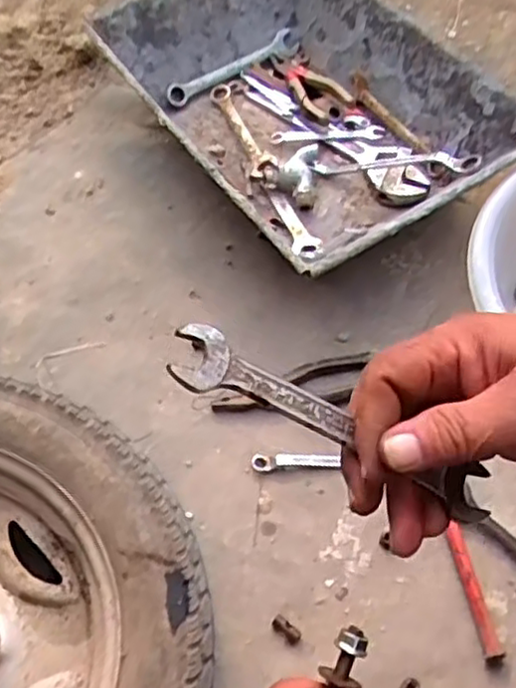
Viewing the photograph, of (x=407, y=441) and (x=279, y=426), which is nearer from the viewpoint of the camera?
(x=407, y=441)

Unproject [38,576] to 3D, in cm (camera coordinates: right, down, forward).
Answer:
(-17.5, 18.6, 56.4)

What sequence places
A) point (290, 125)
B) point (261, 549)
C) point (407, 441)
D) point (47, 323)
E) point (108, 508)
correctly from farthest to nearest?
point (290, 125) → point (47, 323) → point (261, 549) → point (108, 508) → point (407, 441)

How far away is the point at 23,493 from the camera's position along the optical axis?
1.870 feet

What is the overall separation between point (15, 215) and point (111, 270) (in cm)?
14.7

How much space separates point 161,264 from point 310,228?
0.579ft

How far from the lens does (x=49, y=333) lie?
0.747 metres

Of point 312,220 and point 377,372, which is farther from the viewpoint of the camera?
point 312,220

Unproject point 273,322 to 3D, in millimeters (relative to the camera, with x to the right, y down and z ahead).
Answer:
(17, -23, 744)

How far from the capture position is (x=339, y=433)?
0.302 meters

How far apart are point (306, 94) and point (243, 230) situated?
222 mm

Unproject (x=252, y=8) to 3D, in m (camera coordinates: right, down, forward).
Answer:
(-0.008, -0.461, 0.974)

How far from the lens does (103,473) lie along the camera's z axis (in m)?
0.548

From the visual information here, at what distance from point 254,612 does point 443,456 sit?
0.394 meters

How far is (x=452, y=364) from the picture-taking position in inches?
11.43

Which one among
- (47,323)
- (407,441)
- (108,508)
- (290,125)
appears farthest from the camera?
(290,125)

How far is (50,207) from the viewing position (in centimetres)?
83.0

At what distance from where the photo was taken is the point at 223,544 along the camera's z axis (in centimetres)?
64.8

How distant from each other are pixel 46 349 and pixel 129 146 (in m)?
0.311

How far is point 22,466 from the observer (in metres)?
0.560

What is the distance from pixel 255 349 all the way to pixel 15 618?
1.109 ft

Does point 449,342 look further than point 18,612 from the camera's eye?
No

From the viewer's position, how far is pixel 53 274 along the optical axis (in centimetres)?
79.4
